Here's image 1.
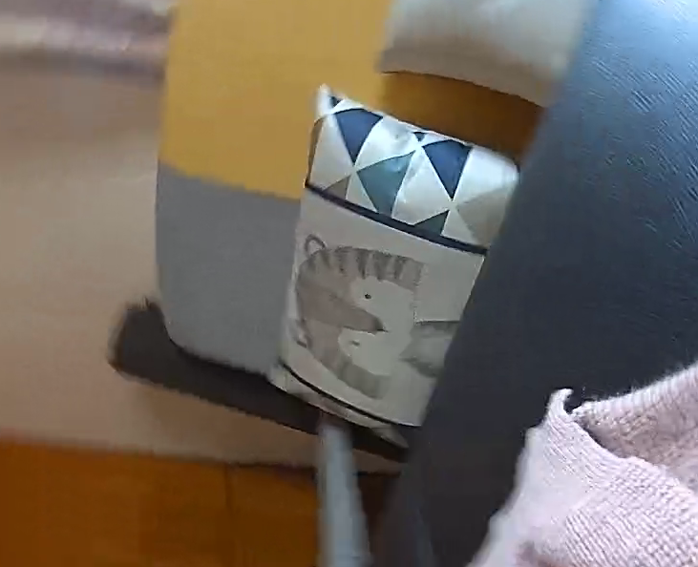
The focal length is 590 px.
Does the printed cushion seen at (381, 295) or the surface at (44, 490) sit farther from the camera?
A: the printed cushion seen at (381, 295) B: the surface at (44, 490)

B: the surface at (44, 490)

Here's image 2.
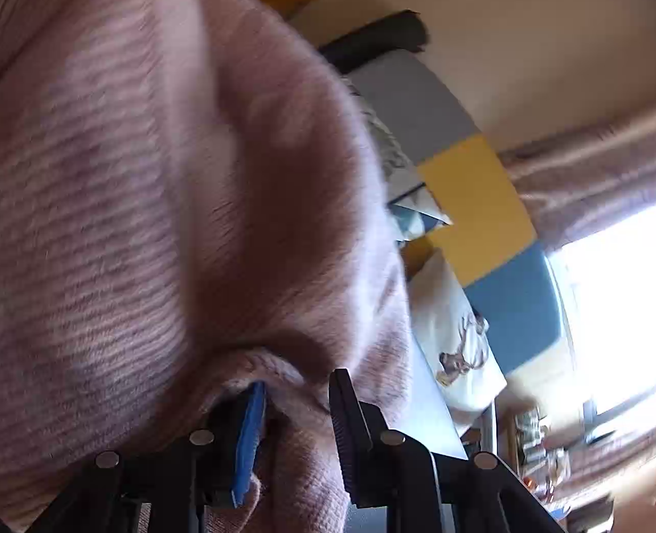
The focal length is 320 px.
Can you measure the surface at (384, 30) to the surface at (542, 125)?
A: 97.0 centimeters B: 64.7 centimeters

B: 64.7 centimeters

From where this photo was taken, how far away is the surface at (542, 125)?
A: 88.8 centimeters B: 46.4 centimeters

A: 88.8 centimeters

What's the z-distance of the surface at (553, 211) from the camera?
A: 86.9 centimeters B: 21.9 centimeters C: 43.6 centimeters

A: 86.9 centimeters

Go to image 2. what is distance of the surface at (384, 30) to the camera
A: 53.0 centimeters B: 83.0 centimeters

B: 83.0 centimeters

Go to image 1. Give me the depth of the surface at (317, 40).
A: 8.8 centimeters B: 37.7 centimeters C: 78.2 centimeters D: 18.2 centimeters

C: 78.2 centimeters

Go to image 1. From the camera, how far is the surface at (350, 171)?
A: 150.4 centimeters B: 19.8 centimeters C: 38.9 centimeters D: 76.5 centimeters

D: 76.5 centimeters

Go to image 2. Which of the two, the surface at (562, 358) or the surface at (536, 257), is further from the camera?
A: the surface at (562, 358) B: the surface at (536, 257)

A: the surface at (562, 358)

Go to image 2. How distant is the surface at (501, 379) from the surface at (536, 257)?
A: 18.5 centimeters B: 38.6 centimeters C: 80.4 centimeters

B: 38.6 centimeters

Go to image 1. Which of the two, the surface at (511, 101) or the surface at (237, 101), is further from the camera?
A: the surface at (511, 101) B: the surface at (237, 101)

B: the surface at (237, 101)

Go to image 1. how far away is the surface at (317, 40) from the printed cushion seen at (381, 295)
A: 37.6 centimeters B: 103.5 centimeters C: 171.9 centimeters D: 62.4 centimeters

A: 37.6 centimeters

